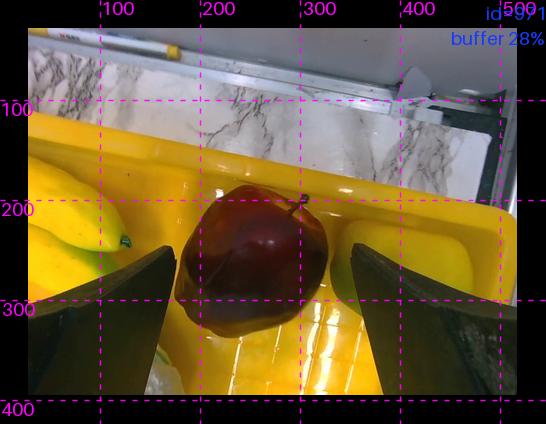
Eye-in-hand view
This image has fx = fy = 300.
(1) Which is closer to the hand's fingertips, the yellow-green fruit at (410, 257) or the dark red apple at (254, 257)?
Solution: The dark red apple sits closer.
